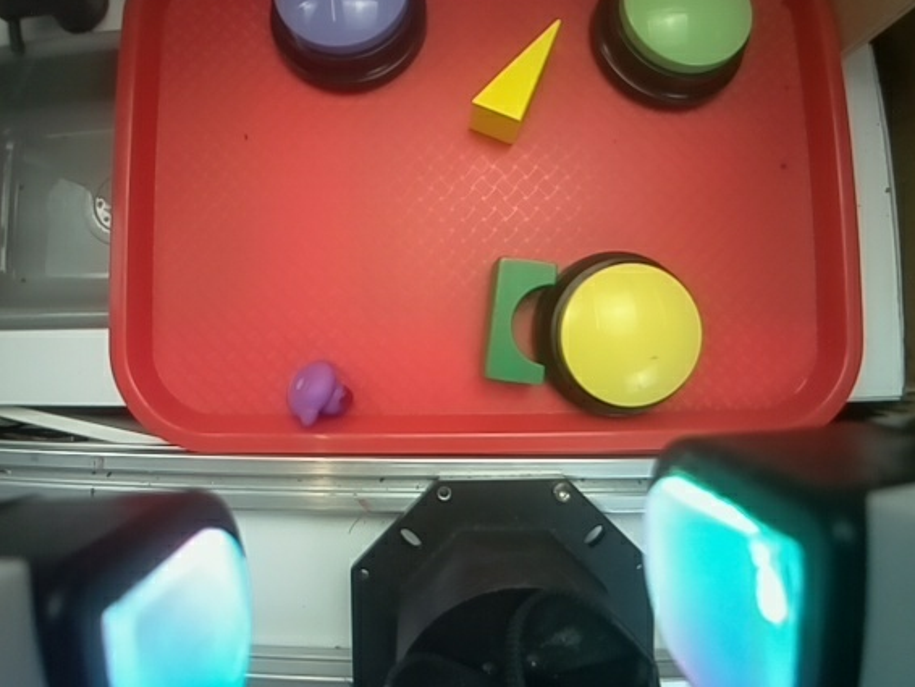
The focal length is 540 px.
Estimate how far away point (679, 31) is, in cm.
26.6
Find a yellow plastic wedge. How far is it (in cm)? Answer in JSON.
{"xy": [514, 86], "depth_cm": 27.1}
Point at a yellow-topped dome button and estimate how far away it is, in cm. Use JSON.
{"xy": [624, 333], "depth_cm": 26.2}
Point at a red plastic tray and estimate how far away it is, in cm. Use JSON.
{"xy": [206, 261], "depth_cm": 29.5}
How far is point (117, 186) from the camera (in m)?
0.281
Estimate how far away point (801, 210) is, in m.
0.294
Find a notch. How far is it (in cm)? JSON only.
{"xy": [519, 324], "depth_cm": 28.4}
